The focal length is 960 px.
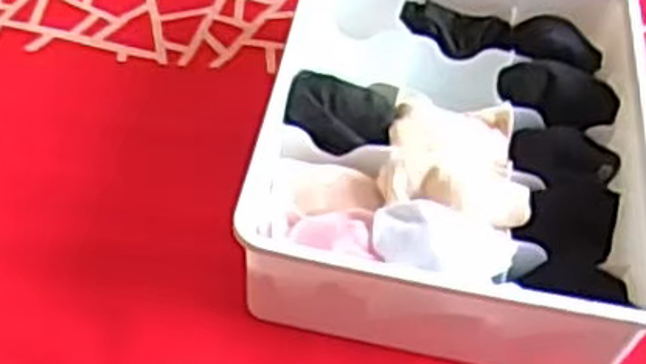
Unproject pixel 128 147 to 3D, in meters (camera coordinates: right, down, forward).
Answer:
(-0.121, -0.022, 0.594)

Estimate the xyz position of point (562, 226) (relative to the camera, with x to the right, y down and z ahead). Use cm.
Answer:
(13.1, 2.4, 53.4)

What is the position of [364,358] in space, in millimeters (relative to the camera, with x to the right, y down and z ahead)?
(21, 91, 502)

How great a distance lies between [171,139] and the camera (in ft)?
1.965

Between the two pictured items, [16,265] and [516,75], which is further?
[516,75]

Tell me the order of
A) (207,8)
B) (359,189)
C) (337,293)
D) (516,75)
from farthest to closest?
(207,8) > (516,75) > (359,189) > (337,293)

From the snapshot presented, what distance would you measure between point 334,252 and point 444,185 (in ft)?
0.263

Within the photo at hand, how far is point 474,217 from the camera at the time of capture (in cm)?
51.6

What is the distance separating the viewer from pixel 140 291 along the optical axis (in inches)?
20.31

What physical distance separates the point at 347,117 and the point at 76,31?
8.80 inches

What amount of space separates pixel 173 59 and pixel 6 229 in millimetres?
178

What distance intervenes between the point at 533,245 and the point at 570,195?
50 millimetres

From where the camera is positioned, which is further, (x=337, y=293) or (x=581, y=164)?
(x=581, y=164)

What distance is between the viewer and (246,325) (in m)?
0.503

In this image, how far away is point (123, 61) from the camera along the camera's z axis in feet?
2.137

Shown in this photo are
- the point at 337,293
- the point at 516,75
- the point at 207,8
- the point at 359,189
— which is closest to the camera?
the point at 337,293

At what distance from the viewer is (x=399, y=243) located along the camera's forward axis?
1.585 ft

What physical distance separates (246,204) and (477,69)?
0.196m

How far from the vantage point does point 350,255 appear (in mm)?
483

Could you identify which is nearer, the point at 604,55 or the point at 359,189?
the point at 359,189

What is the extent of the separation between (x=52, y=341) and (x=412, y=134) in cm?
23.1

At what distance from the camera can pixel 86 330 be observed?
498mm

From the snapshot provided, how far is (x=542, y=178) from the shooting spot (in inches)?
21.72
